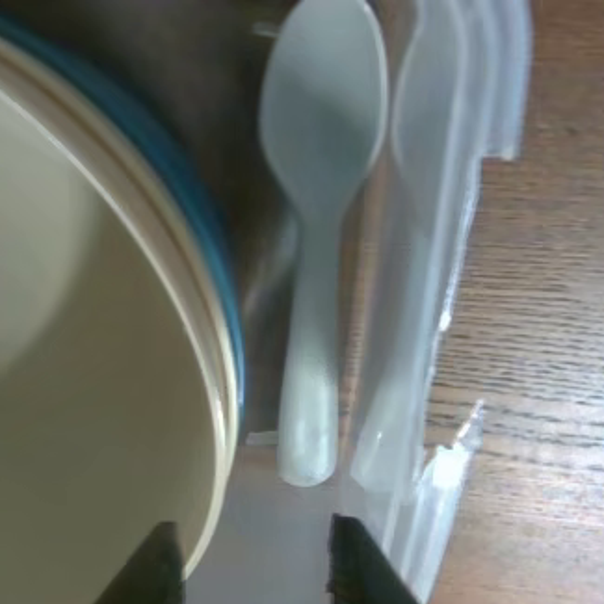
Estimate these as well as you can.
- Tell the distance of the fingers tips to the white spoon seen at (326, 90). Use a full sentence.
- The gap between the jaw tips and the white spoon seen at (326, 90) is about 13.1 cm.
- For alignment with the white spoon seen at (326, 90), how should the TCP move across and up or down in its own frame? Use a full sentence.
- To line the gripper up with the white spoon seen at (326, 90) in its own frame, it should move 2.4 cm right and 6.3 cm up.
